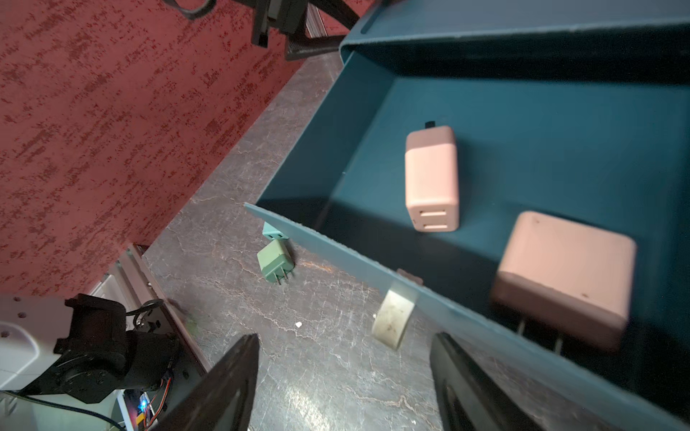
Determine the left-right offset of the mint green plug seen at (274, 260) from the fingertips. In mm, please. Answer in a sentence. The lateral move that lines the hand up with the mint green plug seen at (274, 260) is 98 mm left.
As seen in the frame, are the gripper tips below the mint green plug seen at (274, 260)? Yes.
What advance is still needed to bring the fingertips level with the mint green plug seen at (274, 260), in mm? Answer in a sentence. Along the tool axis, the mint green plug seen at (274, 260) sits beyond the tool tip by 217 mm.
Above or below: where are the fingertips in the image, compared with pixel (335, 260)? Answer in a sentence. In the image, the fingertips are below pixel (335, 260).
